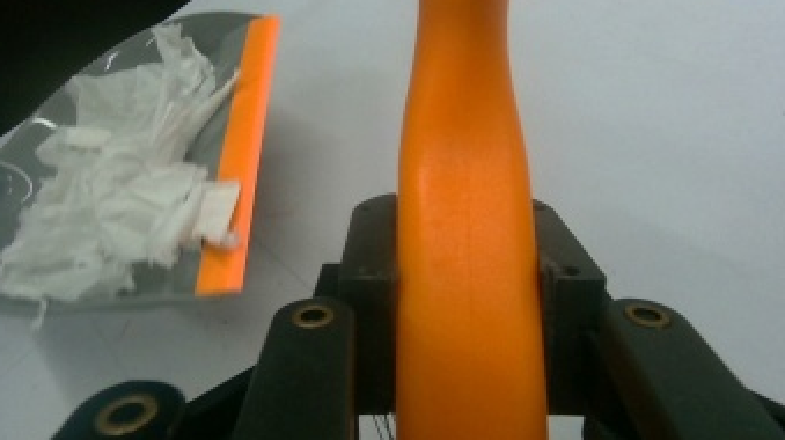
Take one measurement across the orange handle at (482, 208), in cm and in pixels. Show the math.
Real size ≈ 2.3 cm
Edges: (399, 208), (531, 208)
Apparent size = 531 - 399 = 132 px
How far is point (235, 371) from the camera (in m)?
0.233
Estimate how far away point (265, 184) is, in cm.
30.3
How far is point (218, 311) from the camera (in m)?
0.256
